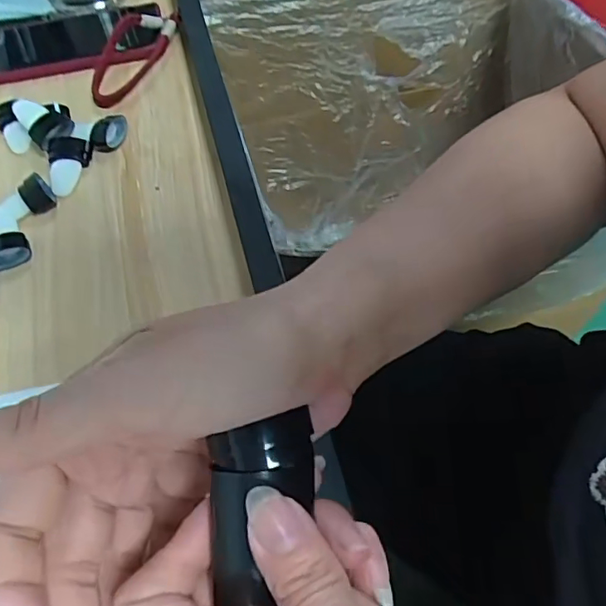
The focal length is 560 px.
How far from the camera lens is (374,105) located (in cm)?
78.4

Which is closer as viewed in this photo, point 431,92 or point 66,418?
point 66,418

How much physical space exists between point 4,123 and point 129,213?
15.3 centimetres

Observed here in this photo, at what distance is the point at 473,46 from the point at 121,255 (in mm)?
616

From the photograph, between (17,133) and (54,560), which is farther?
(17,133)

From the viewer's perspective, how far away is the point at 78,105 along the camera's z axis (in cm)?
50.6

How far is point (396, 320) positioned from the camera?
208 mm

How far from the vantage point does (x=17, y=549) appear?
0.553 feet

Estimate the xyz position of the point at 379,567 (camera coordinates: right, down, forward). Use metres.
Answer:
(0.025, 0.087, 0.183)

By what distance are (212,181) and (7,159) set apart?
0.178 metres

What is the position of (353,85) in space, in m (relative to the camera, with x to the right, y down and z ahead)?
(0.069, -0.299, 0.766)

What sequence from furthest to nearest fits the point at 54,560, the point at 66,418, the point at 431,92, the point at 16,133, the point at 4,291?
the point at 431,92 → the point at 16,133 → the point at 4,291 → the point at 54,560 → the point at 66,418

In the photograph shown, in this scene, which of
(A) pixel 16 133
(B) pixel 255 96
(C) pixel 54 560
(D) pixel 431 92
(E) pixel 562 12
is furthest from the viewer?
(D) pixel 431 92

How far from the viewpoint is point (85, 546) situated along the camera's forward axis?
0.185m

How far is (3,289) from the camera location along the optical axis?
15.68 inches

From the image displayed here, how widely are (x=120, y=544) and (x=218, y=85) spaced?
39.5cm

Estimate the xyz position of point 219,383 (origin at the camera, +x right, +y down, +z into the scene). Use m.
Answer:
(-0.024, 0.023, 0.160)

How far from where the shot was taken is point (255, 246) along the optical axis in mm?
384

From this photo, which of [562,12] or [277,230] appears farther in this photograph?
[562,12]

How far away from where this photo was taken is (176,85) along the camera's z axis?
1.687 ft

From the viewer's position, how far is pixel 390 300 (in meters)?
0.203

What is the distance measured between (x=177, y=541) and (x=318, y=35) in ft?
2.238

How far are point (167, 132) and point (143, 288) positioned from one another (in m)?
0.155
